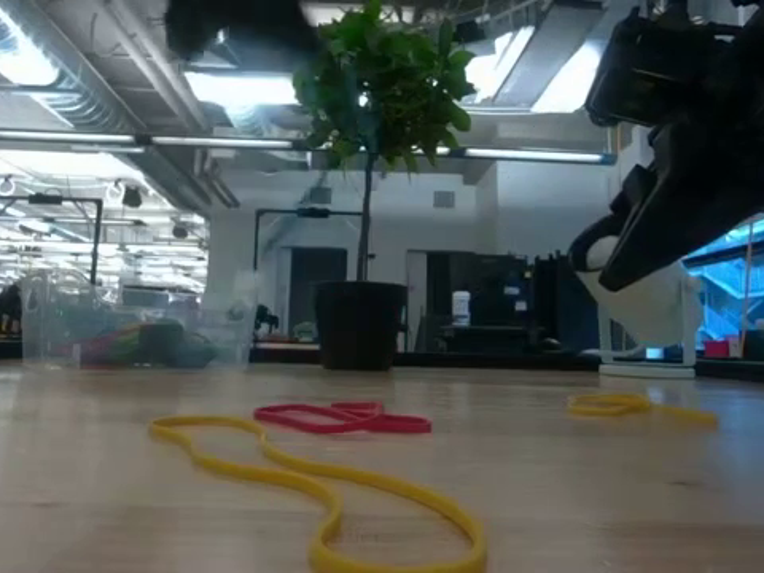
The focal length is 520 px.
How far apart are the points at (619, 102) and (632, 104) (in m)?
0.007
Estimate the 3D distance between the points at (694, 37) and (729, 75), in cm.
2.7
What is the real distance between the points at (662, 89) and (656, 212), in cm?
7.4
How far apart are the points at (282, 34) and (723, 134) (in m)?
0.220
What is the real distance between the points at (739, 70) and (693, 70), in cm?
1.9
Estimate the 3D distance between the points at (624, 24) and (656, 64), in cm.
2.6
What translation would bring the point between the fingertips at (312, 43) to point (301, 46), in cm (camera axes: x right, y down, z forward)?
-0.6, 0.3, -0.3
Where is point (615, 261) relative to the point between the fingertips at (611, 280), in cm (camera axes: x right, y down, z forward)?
-0.3, -0.9, -0.9
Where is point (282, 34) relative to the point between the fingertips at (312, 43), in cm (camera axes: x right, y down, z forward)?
-1.6, -0.2, -0.6
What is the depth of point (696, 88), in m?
0.255
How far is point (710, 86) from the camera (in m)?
0.250
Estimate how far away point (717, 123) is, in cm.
23.4
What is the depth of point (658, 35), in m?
0.250
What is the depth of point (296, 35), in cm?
27.8
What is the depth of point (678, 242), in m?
0.247
